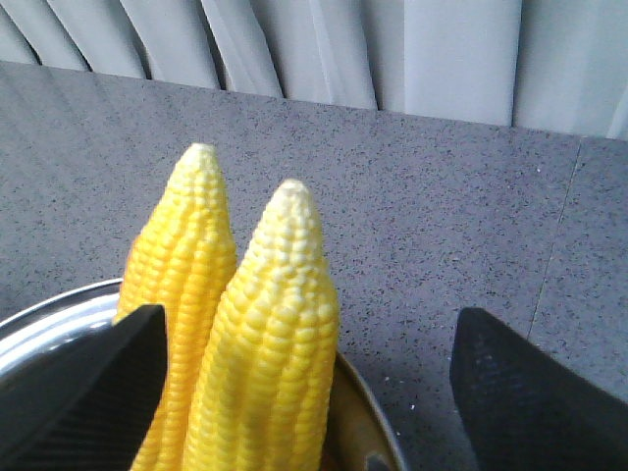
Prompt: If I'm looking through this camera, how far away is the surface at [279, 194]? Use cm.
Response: 12 centimeters

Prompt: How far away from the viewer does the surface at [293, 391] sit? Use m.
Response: 0.13 meters

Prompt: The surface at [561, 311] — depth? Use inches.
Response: 12 inches

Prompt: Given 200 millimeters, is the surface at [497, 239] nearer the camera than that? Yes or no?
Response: no

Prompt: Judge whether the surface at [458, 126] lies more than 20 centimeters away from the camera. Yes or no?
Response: yes

